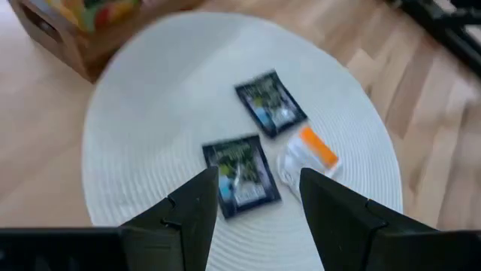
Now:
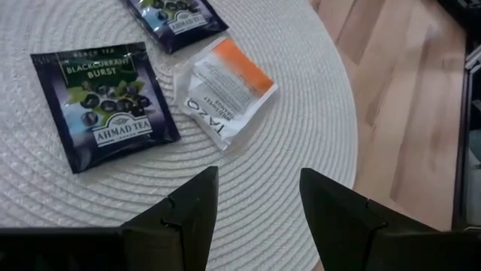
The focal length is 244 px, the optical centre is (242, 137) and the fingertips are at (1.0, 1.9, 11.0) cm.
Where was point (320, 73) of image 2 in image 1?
[372, 149]
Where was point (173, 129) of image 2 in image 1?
[277, 193]
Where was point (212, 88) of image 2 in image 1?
[299, 163]
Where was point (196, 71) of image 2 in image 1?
[289, 151]
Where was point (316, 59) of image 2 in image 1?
[370, 138]
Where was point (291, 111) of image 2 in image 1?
[351, 181]
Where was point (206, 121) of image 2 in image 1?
[296, 187]
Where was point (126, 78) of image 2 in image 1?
[249, 158]
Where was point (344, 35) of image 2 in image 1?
[391, 115]
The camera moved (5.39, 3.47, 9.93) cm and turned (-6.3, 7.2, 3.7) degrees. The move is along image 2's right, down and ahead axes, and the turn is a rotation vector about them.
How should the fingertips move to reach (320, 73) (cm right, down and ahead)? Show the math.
In image 1: (372, 149)
Lens distortion: small
With the camera's turn undone = (372, 149) rotated by (6.3, -7.2, -3.7) degrees = (335, 115)
Shift in y = 115 - 73 = 42 px
Pixels from centre = 115 - 137 = -22 px
Depth = (focal length * move down - pixels from centre * move ahead) / shift = (244 * 3.47 - (-22) * 9.93) / 42 = (846.68 - (-218.46)) / 42 = 1065.14 / 42 = 25.4 cm
Right of the camera = (x - centre x) * depth / focal length = (320 - 242) * 25.4 / 244 = 8.1 cm
Down from the camera = (y - centre y) * depth / focal length = (73 - 137) * 25.4 / 244 = -6.7 cm
Offset = (right, down, depth) - fingertips = (8.1, -6.7, 25.4) - (1.0, 1.9, 11.0) = (7.1, -8.6, 14.4) cm
Between the fingers? no
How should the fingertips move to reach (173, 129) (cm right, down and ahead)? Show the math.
In image 1: (277, 193)
Lens distortion: small
With the camera's turn undone = (277, 193) rotated by (6.3, -7.2, -3.7) degrees = (248, 164)
Shift in x = 248 - 173 = 75 px
Pixels from centre = 248 - 242 = 6 px
Depth = (focal length * move right - pixels from centre * move ahead) / shift = (244 * 5.39 - 6 * 9.93) / 75 = (1315.16 - 59.58) / 75 = 1255.58 / 75 = 16.7 cm
Right of the camera = (x - centre x) * depth / focal length = (173 - 242) * 16.7 / 244 = -4.7 cm
Down from the camera = (y - centre y) * depth / focal length = (129 - 137) * 16.7 / 244 = -0.5 cm
Offset = (right, down, depth) - fingertips = (-4.7, -0.5, 16.7) - (1.0, 1.9, 11.0) = (-5.7, -2.4, 5.7) cm
Between the fingers? no
